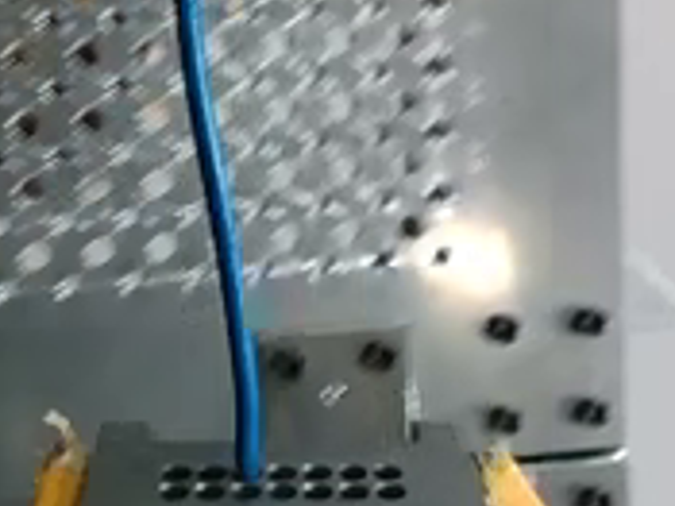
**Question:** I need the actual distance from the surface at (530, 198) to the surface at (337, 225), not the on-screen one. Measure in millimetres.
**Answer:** 64 mm

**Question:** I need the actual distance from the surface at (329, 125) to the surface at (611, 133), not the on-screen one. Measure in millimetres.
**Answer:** 93 mm

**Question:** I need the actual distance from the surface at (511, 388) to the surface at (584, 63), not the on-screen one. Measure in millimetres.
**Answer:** 108 mm

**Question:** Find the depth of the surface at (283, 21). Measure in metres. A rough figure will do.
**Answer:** 0.37 m

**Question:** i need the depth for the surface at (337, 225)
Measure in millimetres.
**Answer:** 373 mm

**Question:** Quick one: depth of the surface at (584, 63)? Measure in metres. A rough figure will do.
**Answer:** 0.39 m

